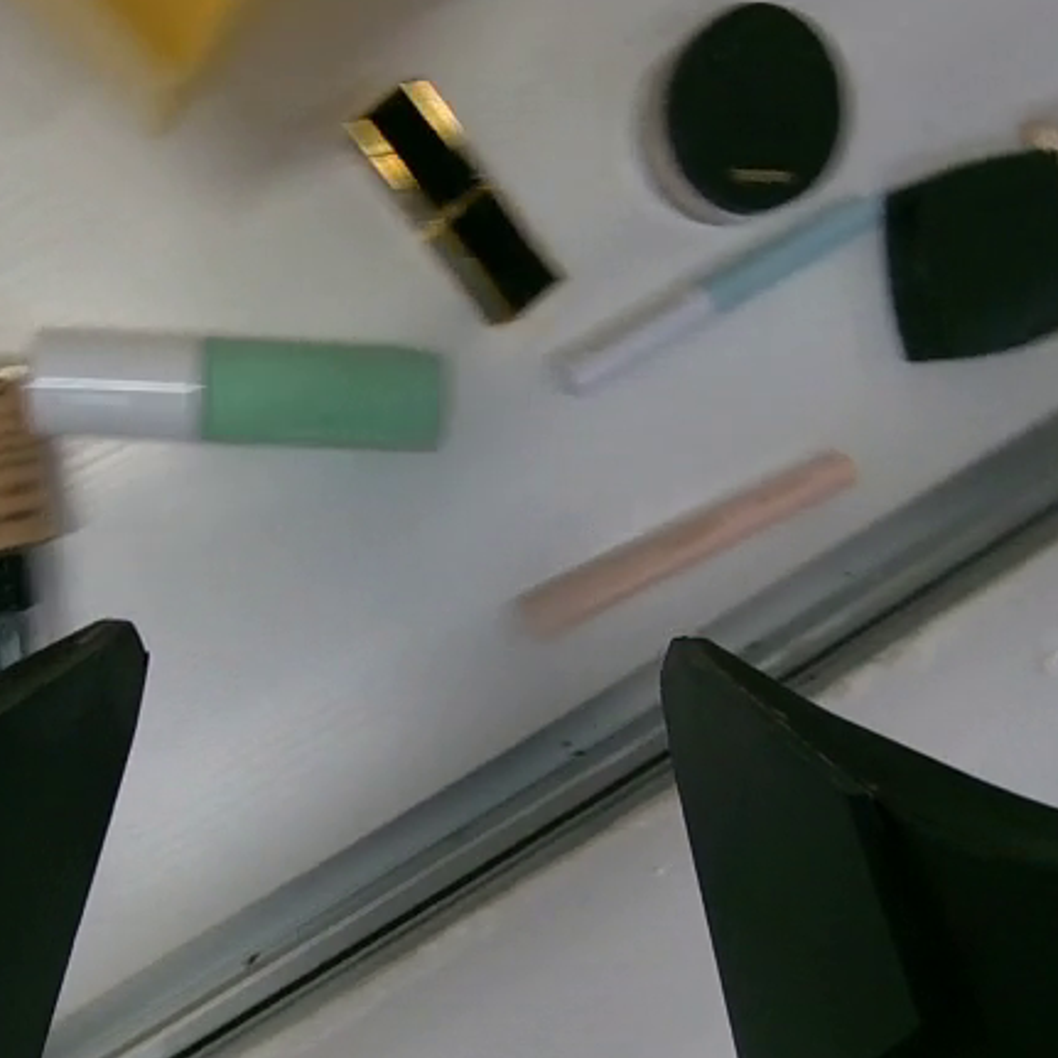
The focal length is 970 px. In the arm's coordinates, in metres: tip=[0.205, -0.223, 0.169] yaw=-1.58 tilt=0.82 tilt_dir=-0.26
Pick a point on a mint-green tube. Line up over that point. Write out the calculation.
Mint-green tube: pixel (278, 396)
Where the gripper would land: (288, 549)
Error right in the image ≈ -0.005 m
Error up in the image ≈ 0.045 m
Image right, in the arm's axes = (cos(yaw), sin(yaw)) = (cos(-1.58), sin(-1.58)) = (-0.009, -1.000)
Image up, in the arm's axes = (-sin(yaw), cos(yaw)) = (1.000, -0.009)
Move = error right × image right + error up × image up = -0.005 × (-0.009, -1.000) + 0.045 × (1.000, -0.009) = (0.045, 0.005) m
Target = tip + move = (0.205, -0.223) + (0.045, 0.005) = (0.250, -0.218) m
Distance to move = √(0.045² + 0.005²) = 0.045 m
Lined up to begin with (within 0.02 m)? 0.045 ≥ 0.02, so no
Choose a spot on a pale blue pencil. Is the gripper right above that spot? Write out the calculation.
Pale blue pencil: pixel (715, 295)
Where the gripper would land: (288, 549)
Error right in the image ≈ 0.139 m
Error up in the image ≈ 0.083 m
Image right, in the arm's axes = (cos(yaw), sin(yaw)) = (cos(-1.58), sin(-1.58)) = (-0.009, -1.000)
Image up, in the arm's axes = (-sin(yaw), cos(yaw)) = (1.000, -0.009)
Move = error right × image right + error up × image up = 0.139 × (-0.009, -1.000) + 0.083 × (1.000, -0.009) = (0.082, -0.140) m
Target = tip + move = (0.205, -0.223) + (0.082, -0.140) = (0.287, -0.363) m
Distance to move = √(0.082² + (-0.140)²) = 0.162 m
Lined up (within 0.02 m)? 0.162 ≥ 0.02, so no
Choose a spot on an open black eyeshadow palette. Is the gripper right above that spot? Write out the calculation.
Open black eyeshadow palette: pixel (983, 254)
Where the gripper would land: (288, 549)
Error right in the image ≈ 0.236 m
Error up in the image ≈ 0.100 m
Image right, in the arm's axes = (cos(yaw), sin(yaw)) = (cos(-1.58), sin(-1.58)) = (-0.009, -1.000)
Image up, in the arm's axes = (-sin(yaw), cos(yaw)) = (1.000, -0.009)
Move = error right × image right + error up × image up = 0.236 × (-0.009, -1.000) + 0.100 × (1.000, -0.009) = (0.098, -0.237) m
Target = tip + move = (0.205, -0.223) + (0.098, -0.237) = (0.303, -0.460) m
Distance to move = √(0.098² + (-0.237)²) = 0.256 m
Lined up (within 0.02 m)? 0.256 ≥ 0.02, so no
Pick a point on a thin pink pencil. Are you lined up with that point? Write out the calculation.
Thin pink pencil: pixel (686, 543)
Where the gripper would land: (288, 549)
Error right in the image ≈ 0.136 m
Error up in the image ≈ -0.001 m
Image right, in the arm's axes = (cos(yaw), sin(yaw)) = (cos(-1.58), sin(-1.58)) = (-0.009, -1.000)
Image up, in the arm's axes = (-sin(yaw), cos(yaw)) = (1.000, -0.009)
Move = error right × image right + error up × image up = 0.136 × (-0.009, -1.000) + (-0.001) × (1.000, -0.009) = (-0.002, -0.136) m
Target = tip + move = (0.205, -0.223) + (-0.002, -0.136) = (0.203, -0.359) m
Distance to move = √((-0.002)² + (-0.136)²) = 0.136 m
Lined up (within 0.02 m)? 0.136 ≥ 0.02, so no
